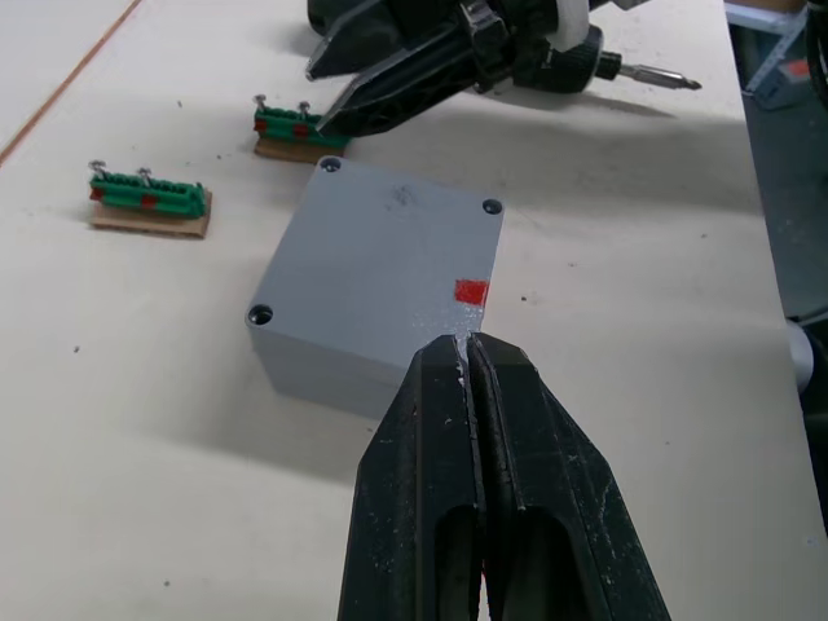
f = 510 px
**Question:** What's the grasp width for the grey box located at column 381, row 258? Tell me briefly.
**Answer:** Something like 2.8 in.

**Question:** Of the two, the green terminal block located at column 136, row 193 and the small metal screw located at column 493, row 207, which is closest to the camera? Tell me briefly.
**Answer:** The small metal screw, I think.

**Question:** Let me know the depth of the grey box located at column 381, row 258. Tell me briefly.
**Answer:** Roughly 6.8 in.

